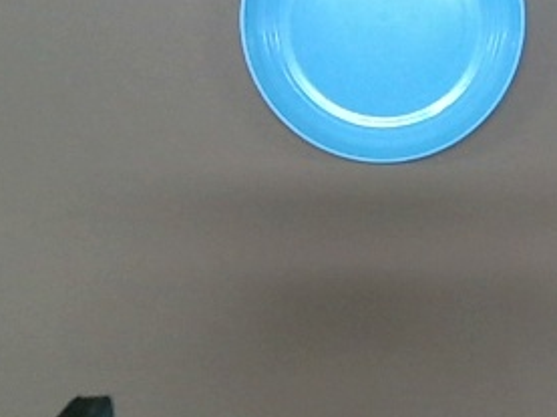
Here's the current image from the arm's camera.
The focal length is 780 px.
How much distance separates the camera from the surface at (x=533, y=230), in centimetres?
56.4 centimetres

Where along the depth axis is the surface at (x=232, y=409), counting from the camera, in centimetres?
63.4 centimetres

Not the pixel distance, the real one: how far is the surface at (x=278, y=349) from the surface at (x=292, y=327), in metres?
0.021 metres

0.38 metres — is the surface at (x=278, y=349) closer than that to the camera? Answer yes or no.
no

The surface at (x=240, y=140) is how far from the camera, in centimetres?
58.4 centimetres

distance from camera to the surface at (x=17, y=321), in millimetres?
646 millimetres

